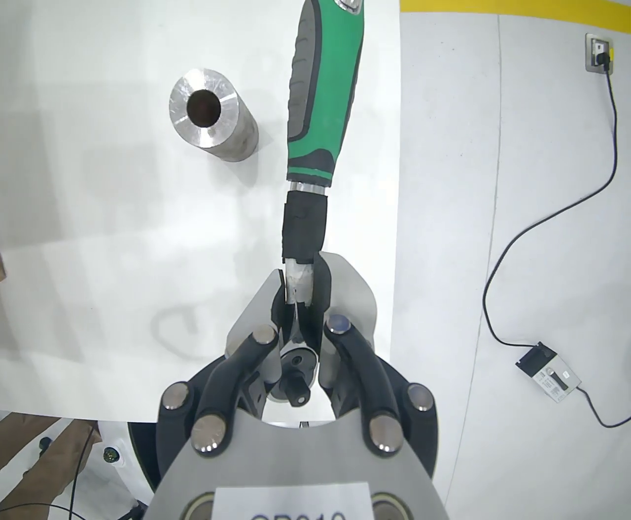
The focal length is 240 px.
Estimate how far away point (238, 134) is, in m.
0.135
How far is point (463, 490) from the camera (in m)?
1.066
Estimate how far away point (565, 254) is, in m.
0.770
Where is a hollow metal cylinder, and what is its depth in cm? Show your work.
Location: (209, 114)
Endpoints: (183, 76), (239, 160)
Size in the image = sqrt((239 - 183)**2 + (160 - 76)**2) = 101 px
True size ~ 5.6 cm
Distance from the camera = focal length * true size / size in the image = 240 * 5.6 / 101 = 13.3 cm
